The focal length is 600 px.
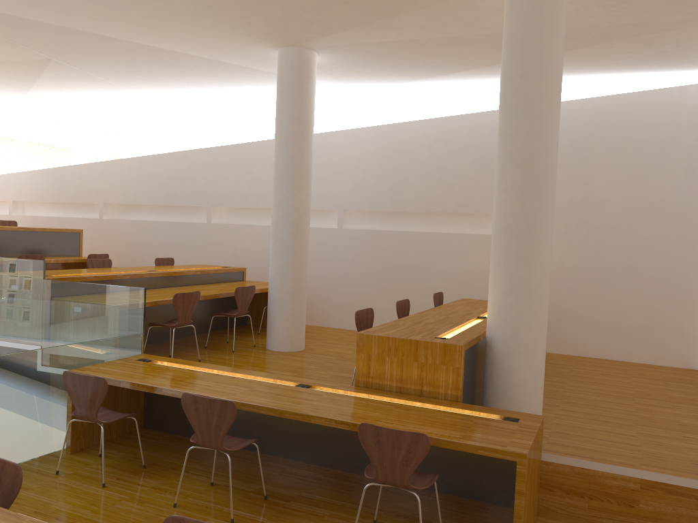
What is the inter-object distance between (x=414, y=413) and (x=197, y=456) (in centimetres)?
175

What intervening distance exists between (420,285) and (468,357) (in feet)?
12.2

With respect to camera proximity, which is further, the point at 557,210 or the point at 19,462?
the point at 557,210

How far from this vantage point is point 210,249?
9.19m

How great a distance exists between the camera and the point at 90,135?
33.8ft

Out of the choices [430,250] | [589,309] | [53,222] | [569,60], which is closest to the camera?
[569,60]

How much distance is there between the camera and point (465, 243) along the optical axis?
7.61m

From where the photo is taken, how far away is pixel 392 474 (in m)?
3.09

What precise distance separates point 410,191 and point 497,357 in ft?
12.9

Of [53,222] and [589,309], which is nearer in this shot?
[589,309]

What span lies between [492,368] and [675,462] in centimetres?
125

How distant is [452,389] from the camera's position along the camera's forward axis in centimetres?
398

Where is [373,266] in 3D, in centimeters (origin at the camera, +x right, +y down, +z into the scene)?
(33, 7, 812)

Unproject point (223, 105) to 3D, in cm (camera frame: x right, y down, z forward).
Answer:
(-191, -237, 919)

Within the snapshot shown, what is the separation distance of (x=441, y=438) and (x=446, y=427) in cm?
20

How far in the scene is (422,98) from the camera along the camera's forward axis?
312 inches

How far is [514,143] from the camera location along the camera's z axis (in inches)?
166

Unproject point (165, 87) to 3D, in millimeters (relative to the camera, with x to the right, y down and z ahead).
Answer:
(-2630, -2494, 8655)

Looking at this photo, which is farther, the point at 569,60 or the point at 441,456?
the point at 569,60

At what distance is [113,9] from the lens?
5.84 m

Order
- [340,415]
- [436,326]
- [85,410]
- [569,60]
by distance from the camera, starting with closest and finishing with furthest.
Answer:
[340,415] → [85,410] → [436,326] → [569,60]

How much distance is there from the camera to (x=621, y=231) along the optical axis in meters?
6.88

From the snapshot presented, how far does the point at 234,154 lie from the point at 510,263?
576 cm
